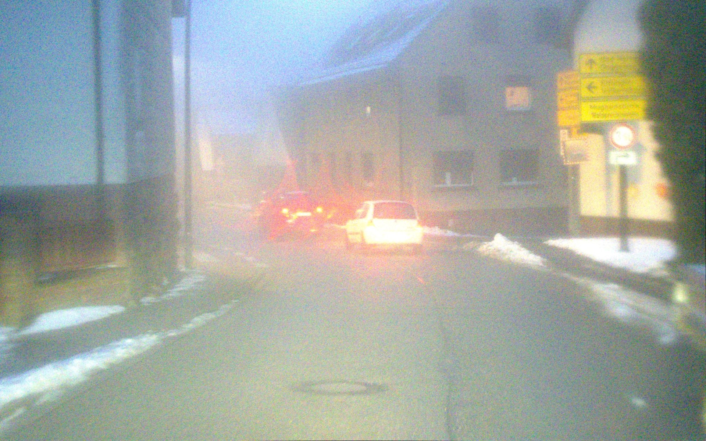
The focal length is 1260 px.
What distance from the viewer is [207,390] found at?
9.76 meters

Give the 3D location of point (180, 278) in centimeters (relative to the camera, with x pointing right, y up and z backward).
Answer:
(-280, -103, -2072)

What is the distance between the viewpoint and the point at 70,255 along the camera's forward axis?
15296 millimetres

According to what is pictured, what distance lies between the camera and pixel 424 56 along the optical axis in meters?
49.6

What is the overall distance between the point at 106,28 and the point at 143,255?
9.68 ft

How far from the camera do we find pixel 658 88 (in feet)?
91.1

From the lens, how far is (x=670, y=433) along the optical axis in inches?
323

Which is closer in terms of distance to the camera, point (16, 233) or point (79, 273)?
point (16, 233)

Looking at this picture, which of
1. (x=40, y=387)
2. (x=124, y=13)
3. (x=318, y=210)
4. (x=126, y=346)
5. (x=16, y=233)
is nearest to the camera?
(x=40, y=387)

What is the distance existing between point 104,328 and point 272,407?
16.9ft

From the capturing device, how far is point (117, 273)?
15.1 m

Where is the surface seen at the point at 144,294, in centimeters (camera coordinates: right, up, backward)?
(-263, -99, -1605)

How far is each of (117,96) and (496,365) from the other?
635cm

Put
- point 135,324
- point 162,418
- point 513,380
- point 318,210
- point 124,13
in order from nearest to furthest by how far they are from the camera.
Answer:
point 162,418 < point 513,380 < point 135,324 < point 124,13 < point 318,210

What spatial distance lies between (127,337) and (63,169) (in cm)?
329

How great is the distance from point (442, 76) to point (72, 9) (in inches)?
1390

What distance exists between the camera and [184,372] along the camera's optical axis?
10.6 m

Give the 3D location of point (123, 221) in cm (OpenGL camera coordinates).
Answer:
(-277, -7, -1539)

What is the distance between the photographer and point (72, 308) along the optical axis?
14.0 m

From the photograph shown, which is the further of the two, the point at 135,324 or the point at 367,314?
the point at 367,314

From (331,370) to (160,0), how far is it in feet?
33.8

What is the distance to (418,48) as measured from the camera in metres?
49.4
